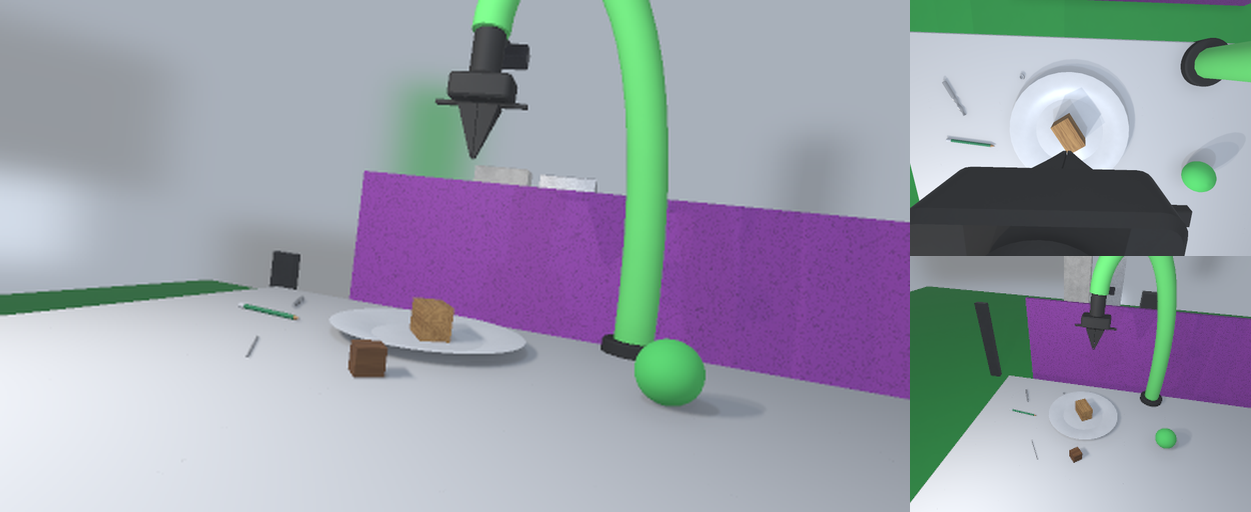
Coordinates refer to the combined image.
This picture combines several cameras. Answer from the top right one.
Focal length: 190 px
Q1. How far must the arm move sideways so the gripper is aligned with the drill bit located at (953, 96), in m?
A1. Left: 0.258 meters.

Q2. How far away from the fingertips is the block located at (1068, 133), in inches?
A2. 8.3 inches.

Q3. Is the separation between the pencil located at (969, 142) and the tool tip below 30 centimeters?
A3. Nope.

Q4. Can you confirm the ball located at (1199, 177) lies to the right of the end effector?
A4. Yep.

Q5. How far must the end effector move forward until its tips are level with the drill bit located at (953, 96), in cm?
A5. 24.8 centimeters.

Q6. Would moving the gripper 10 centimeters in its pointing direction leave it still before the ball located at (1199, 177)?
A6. Yep.

